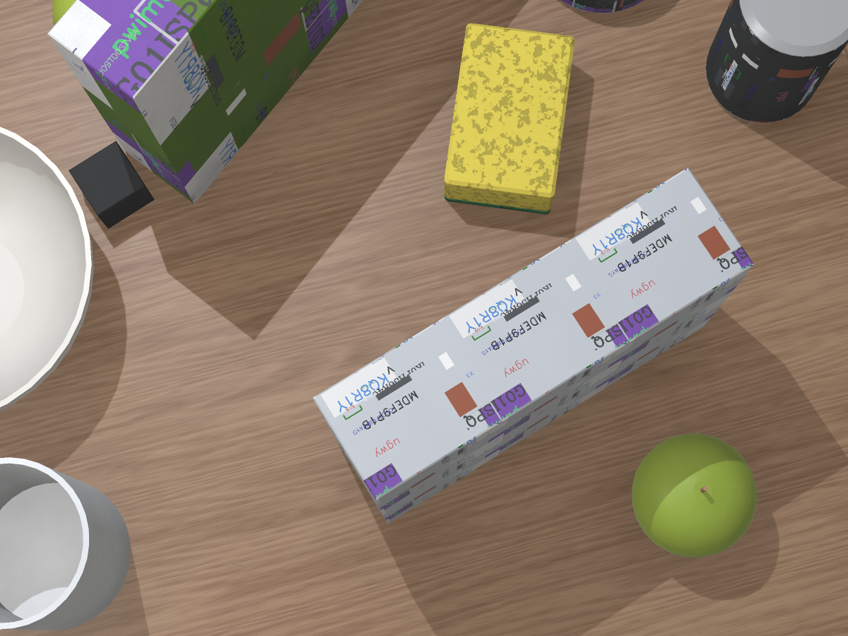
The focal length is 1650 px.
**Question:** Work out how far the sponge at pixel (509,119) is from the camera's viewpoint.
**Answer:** approximately 93.5 centimetres

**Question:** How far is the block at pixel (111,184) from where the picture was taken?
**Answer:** approximately 94.0 centimetres

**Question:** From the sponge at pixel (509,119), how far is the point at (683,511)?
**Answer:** approximately 24.1 centimetres

